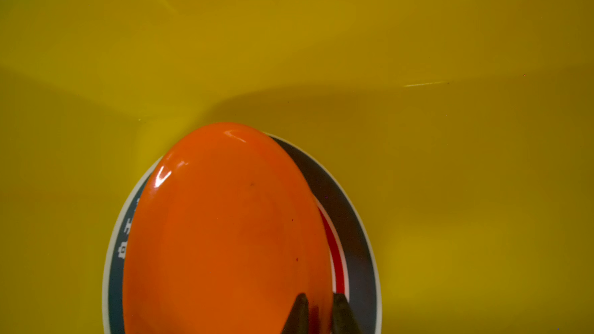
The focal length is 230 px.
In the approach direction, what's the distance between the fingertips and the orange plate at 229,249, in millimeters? 35 mm
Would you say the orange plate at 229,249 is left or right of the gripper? left
